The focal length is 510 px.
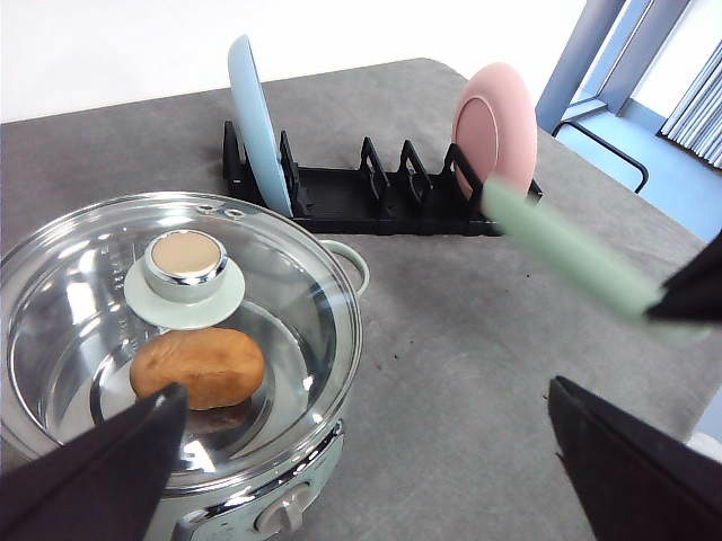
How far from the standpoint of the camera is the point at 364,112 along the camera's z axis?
90.6 cm

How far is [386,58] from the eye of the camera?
3.529 feet

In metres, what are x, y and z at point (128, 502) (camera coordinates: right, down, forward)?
(-0.041, 0.039, 0.086)

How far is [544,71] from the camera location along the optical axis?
1643 mm

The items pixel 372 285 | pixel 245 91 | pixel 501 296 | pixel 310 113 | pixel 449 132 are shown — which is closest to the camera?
pixel 245 91

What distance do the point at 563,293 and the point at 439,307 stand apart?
0.622 ft

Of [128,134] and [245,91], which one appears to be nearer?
[245,91]

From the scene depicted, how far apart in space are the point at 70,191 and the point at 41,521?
2.037ft

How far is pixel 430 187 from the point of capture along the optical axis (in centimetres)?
65.8

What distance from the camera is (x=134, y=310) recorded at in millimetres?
304

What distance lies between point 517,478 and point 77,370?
38.6 centimetres

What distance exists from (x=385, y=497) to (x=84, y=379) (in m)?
0.259

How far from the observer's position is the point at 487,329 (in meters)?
0.597

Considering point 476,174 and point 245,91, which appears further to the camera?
point 476,174

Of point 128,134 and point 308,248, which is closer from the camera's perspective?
point 308,248

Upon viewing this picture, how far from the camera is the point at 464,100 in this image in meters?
0.687

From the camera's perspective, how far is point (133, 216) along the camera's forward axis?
400 mm

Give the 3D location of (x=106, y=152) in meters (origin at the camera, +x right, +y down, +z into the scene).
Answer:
(-0.343, -0.149, 0.657)

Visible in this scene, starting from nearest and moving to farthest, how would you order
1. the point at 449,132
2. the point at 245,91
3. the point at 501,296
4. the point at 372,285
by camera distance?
the point at 245,91, the point at 372,285, the point at 501,296, the point at 449,132

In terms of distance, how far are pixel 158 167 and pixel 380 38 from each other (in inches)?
22.50

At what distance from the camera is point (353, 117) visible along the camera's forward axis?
2.886 feet

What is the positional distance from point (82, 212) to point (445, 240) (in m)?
0.444

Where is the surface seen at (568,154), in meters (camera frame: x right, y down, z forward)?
(0.364, -0.217, 0.974)
